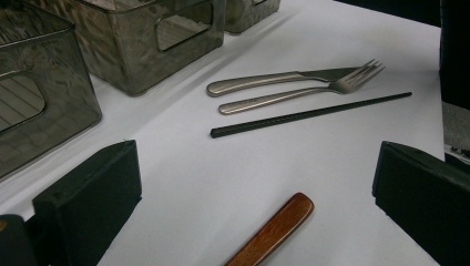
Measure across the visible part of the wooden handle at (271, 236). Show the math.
Real span ≈ 1.4 cm
Edges: (262, 227), (279, 244)
Apparent span = sqrt((279 - 262)^2 + (244 - 227)^2) = 24 px
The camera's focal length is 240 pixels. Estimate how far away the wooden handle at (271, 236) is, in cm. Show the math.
Depth = focal length * real span / apparent span = 240 * 1.4 / 24 = 14.0 cm
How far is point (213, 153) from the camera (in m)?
0.189
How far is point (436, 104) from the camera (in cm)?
26.8
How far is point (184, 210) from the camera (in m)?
0.154
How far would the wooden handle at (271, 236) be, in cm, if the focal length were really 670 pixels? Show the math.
Depth = focal length * real span / apparent span = 670 * 1.4 / 24 = 39.1 cm
